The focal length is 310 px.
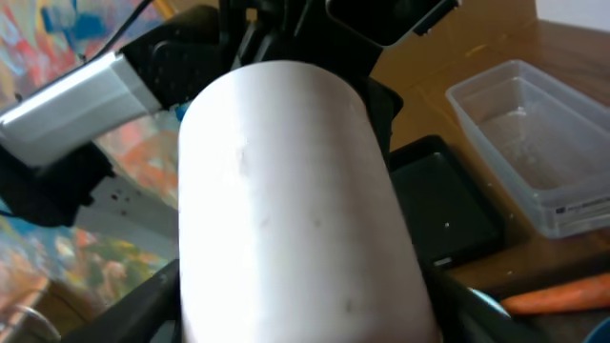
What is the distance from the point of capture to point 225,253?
6.9cm

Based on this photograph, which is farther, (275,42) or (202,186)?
(275,42)

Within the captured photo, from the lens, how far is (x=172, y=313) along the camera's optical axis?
0.075 m

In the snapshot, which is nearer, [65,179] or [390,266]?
[390,266]

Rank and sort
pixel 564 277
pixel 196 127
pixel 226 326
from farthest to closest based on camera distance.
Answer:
pixel 564 277 → pixel 196 127 → pixel 226 326

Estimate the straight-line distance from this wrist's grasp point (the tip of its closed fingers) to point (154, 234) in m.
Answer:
0.329

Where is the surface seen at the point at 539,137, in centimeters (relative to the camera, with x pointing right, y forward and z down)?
(40.2, 51.8, -5.5)

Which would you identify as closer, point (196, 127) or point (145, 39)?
point (196, 127)

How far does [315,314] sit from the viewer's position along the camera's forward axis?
0.061 m

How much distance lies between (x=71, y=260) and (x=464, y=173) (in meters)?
1.354

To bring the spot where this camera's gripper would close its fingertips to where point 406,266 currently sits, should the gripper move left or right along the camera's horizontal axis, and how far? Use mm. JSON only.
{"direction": "right", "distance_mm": 26}

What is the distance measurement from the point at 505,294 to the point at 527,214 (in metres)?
0.120

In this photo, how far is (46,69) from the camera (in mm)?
794

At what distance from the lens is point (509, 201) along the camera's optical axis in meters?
0.465

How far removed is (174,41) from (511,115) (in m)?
0.624

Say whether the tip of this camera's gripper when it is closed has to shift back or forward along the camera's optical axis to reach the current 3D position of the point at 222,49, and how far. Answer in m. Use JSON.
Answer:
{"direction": "forward", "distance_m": 0.114}

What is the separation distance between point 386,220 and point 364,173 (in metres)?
0.014

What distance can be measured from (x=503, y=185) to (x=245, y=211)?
528mm

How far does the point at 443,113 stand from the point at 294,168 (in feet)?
2.378

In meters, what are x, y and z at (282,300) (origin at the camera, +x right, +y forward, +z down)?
(-0.004, 0.062, 0.026)

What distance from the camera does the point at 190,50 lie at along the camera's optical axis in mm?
209

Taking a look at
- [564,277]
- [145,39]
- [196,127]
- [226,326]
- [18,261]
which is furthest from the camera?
[18,261]

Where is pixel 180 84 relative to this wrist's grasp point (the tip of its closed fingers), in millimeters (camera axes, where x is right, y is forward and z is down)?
(-89, 130, -97)

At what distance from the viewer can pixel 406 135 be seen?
72.2cm

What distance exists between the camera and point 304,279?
0.212ft

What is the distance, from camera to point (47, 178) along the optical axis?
0.302 m

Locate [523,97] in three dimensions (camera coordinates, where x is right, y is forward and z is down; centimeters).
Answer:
(41.3, 57.2, -13.5)
